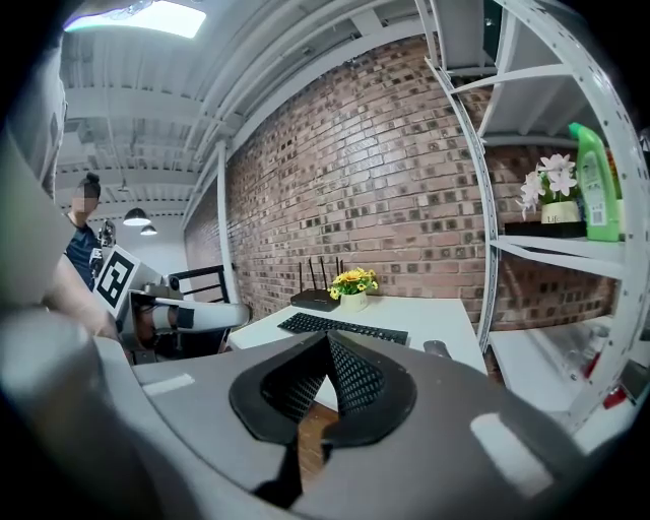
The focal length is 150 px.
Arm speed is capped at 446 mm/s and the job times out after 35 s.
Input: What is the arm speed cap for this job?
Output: 446 mm/s
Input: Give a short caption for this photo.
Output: Gripper facing a white desk by a brick wall
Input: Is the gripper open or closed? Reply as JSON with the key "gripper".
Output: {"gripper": "closed"}
Input: Camera-to-pixel (207, 272) range? Use a full sentence.
Output: The distance between the lens and pixel (207, 272) is 147.8 centimetres.
Input: Estimate the distance that separates pixel (213, 155) and pixel (241, 252). Use a full sentence.
Output: Pixel (213, 155) and pixel (241, 252) are 139.8 centimetres apart.
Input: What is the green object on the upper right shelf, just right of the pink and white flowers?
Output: It is a green plastic bottle with a label on it.
Input: Camera distance of the mouse at (437, 350)? Use a full sentence.
Output: The range from the camera to the mouse at (437, 350) is 29.3 centimetres.
Input: how far apart pixel (243, 301) and the mouse at (437, 350)
Use a full sentence.
Output: Pixel (243, 301) and the mouse at (437, 350) sit about 197.6 centimetres from each other.
